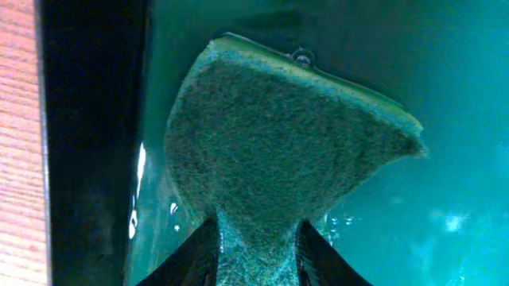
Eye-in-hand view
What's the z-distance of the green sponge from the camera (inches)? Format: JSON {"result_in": 3.1}
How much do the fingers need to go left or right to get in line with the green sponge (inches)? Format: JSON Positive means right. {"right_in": 0.4}
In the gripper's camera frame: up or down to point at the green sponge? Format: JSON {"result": "up"}
